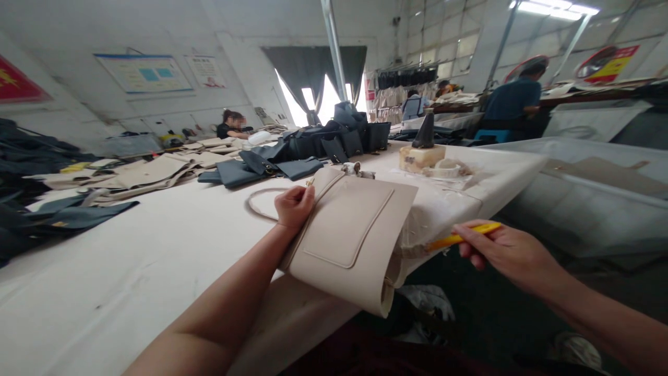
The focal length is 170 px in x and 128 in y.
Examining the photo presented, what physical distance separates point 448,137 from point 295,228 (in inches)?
52.36

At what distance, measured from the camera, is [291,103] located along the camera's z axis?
20.432 feet

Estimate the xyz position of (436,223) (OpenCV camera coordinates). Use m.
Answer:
(0.218, 0.098, 0.366)

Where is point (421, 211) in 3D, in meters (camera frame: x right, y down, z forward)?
(0.207, 0.071, 0.409)

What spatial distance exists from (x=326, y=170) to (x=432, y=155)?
38.8 cm

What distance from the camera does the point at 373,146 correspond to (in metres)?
0.94

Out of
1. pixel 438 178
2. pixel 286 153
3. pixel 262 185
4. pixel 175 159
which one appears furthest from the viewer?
pixel 175 159

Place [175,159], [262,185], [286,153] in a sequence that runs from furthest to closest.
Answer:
1. [175,159]
2. [286,153]
3. [262,185]

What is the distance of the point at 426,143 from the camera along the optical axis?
1.823 feet

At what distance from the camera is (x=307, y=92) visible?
6215mm

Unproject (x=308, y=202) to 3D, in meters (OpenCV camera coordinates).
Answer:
(-0.050, 0.030, 0.289)

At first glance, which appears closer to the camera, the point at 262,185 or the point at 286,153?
the point at 262,185

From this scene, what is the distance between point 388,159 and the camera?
0.82m

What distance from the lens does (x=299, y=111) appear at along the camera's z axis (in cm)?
650.1

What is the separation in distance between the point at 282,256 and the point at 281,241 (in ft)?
0.13

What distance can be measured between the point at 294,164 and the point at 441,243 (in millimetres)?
726

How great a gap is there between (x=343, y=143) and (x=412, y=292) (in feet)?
3.53

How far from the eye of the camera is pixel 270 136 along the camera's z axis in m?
1.77

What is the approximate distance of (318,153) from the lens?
40.56 inches

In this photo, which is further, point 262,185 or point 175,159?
point 175,159

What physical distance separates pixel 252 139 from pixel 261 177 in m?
1.08

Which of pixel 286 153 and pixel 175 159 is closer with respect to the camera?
pixel 286 153

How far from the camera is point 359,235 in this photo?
21.3 centimetres
